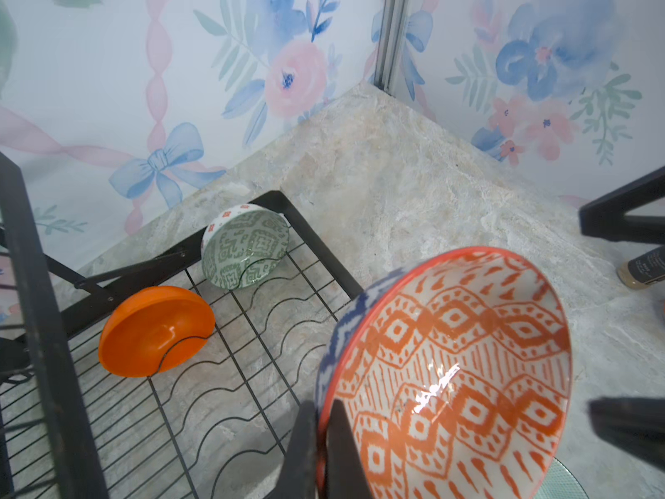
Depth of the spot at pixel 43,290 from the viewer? About 13.7 cm.
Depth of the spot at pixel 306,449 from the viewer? About 7.0 cm.
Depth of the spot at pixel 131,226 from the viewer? About 43.6 cm.
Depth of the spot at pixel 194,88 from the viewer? About 39.0 cm.
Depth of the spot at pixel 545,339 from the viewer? About 12.7 cm.
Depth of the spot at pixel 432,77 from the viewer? About 59.6 cm.
